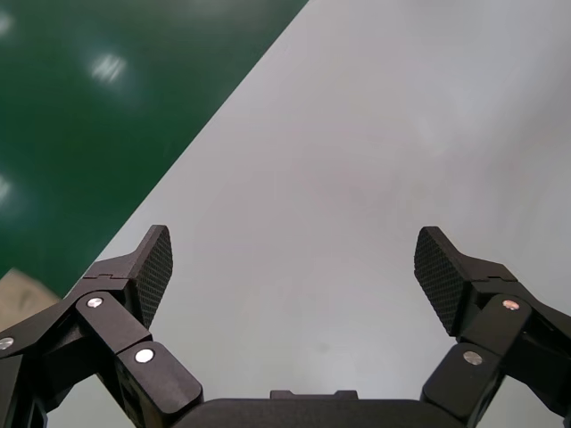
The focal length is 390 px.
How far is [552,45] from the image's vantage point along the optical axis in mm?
651

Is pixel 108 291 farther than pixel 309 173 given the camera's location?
No

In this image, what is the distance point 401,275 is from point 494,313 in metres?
0.39

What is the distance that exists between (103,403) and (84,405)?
0.062ft

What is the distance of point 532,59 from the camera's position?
24.99 inches

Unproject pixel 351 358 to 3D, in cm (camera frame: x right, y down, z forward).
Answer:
(7.2, 15.9, 42.9)

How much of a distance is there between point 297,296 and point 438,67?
42.9cm

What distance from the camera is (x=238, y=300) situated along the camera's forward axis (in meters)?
0.45

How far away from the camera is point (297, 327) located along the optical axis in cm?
44.0

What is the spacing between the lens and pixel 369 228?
0.50 meters

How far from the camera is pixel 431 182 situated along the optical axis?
52.3 cm

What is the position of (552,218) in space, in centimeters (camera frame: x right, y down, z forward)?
(33.9, 0.6, 50.2)

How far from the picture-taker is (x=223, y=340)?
16.81 inches

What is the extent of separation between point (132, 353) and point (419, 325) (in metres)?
0.42

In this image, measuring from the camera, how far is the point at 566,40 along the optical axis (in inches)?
25.92

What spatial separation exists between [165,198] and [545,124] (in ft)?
1.79

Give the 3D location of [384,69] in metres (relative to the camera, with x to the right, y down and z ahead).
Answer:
(0.154, -0.224, 0.610)

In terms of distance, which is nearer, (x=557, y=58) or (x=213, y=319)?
(x=213, y=319)

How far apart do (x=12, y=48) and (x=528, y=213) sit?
2.673 feet

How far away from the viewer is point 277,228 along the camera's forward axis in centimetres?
48.8

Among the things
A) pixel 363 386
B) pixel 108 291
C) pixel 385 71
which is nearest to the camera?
pixel 108 291

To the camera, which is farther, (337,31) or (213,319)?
(337,31)

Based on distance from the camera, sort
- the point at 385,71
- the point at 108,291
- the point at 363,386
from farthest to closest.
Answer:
1. the point at 385,71
2. the point at 363,386
3. the point at 108,291
